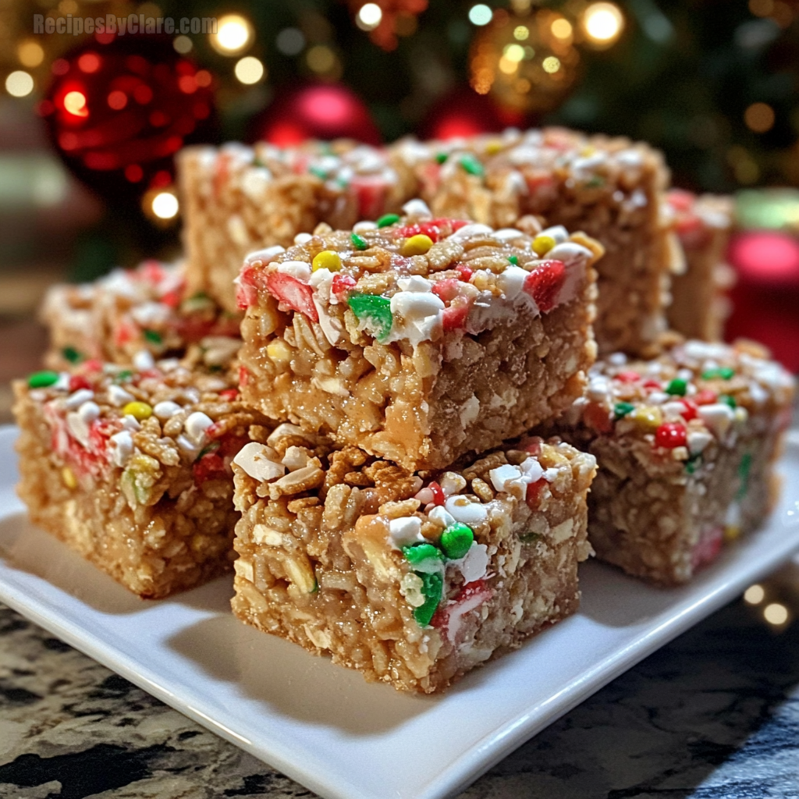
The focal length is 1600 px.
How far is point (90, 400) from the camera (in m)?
0.604
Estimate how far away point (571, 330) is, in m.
0.572
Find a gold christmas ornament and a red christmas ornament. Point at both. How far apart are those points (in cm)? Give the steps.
Gold christmas ornament: at (525, 59), depth: about 76.5 cm
Red christmas ornament: at (127, 112), depth: about 73.8 cm
Gap in the image plane: about 18.9 cm
Depth gap = 76.5 - 73.8 = 2.7 cm
Straight-line distance = sqrt(gap in the image plane^2 + depth gap^2) = sqrt(18.9^2 + 2.7^2) = 19.1 cm
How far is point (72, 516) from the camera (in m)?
0.612
